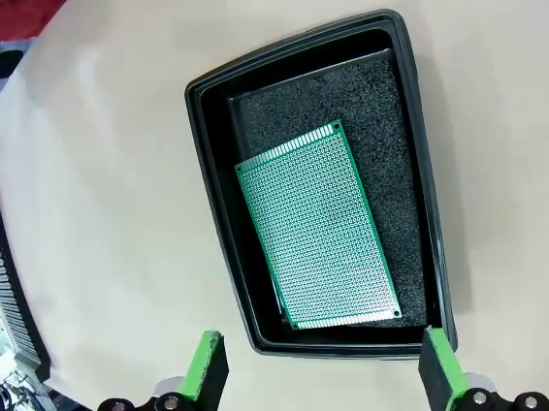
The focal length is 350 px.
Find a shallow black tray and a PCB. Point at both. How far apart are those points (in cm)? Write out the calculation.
Shallow black tray: pixel (215, 204), depth ≈ 21.3 cm
PCB: pixel (316, 231), depth ≈ 21.2 cm
Difference across the image ≈ 6.6 cm
Depth difference = 21.3 − 21.2 = 0.1 cm
Total distance = √(difference across the image² + depth difference²) = √(6.6² + 0.1²) = 6.6 cm
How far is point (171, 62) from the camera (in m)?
0.238
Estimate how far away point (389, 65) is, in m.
0.169
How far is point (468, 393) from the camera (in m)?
0.098
